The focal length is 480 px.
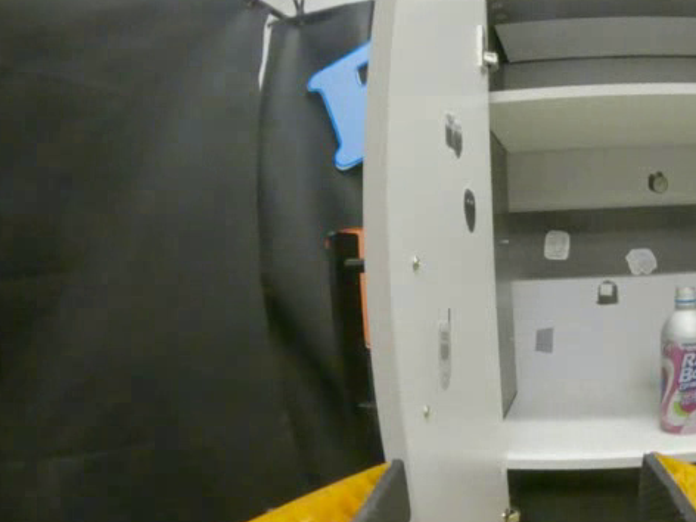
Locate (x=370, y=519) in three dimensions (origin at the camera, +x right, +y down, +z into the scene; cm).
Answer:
(-0.1, 8.3, 11.8)

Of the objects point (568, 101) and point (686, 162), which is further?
point (686, 162)

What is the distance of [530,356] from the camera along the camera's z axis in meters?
0.67

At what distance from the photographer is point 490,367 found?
1.353 feet

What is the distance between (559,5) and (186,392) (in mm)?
1004

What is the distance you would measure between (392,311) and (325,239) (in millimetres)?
917

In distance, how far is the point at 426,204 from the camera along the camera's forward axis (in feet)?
0.94

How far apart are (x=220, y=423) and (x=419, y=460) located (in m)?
0.85

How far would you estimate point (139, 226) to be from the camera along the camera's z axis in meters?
0.87

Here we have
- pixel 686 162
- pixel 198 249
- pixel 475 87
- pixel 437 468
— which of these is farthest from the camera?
pixel 198 249

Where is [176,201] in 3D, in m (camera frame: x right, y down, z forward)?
(-0.371, -0.132, 0.942)

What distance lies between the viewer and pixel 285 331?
117.9 cm

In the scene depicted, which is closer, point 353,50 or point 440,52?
point 440,52

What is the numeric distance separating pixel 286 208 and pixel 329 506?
1.08m

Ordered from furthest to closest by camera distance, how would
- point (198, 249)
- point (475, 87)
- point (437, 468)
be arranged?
point (198, 249)
point (475, 87)
point (437, 468)

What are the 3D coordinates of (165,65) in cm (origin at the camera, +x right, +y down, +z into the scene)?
(-42.9, -44.2, 87.8)

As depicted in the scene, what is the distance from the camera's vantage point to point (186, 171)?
0.96 m

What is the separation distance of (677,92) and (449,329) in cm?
38.2

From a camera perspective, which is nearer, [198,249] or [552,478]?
[552,478]

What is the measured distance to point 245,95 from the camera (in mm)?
1079

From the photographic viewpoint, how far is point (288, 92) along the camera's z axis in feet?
3.82

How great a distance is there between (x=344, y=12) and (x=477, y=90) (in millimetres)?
927

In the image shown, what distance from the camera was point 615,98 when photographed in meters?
0.42
